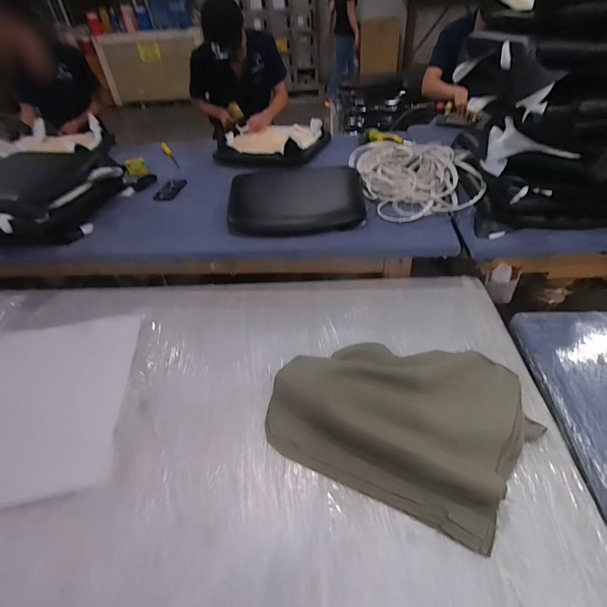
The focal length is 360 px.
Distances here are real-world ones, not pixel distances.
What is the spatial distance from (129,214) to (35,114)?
1.15 m

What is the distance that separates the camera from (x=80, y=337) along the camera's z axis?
1056 millimetres

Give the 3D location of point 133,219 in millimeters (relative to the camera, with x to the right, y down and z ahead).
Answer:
(-573, -282, 1221)

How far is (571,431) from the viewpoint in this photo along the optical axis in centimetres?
74.7

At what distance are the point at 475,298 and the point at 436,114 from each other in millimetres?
1131

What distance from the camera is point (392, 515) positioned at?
25.98 inches

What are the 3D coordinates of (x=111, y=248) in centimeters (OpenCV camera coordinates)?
(-62.3, -17.9, 117.5)

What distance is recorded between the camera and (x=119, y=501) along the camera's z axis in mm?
712

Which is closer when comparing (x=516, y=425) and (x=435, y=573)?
(x=435, y=573)

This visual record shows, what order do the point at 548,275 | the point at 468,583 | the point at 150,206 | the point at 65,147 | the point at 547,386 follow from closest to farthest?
the point at 468,583 < the point at 547,386 < the point at 548,275 < the point at 150,206 < the point at 65,147

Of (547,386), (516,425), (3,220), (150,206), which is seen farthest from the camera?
(150,206)

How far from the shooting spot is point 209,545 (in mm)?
653

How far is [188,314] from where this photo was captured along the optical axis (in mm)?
1106

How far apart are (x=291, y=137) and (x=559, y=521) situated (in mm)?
1394

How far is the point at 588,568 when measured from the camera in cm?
58.0

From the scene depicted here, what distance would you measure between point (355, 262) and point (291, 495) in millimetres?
717

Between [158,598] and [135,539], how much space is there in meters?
0.11

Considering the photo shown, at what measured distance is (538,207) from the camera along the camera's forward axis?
969 millimetres

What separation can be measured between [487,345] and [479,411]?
0.24 metres

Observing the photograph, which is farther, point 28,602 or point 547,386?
point 547,386

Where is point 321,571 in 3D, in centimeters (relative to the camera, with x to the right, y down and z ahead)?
(3.0, 44.9, 60.7)

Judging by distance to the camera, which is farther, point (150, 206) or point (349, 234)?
point (150, 206)

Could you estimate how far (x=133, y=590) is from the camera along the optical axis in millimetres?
608
